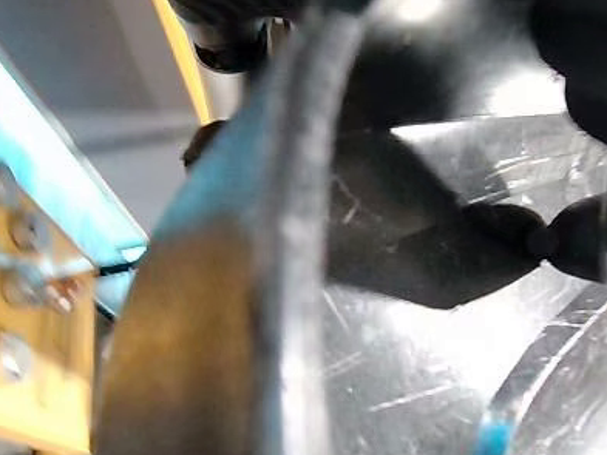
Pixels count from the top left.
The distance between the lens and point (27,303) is 91 cm.
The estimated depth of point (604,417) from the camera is 13 cm.
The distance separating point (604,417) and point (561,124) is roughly 9 cm.
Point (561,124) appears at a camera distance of 13 cm.
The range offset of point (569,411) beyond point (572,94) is 6 cm.
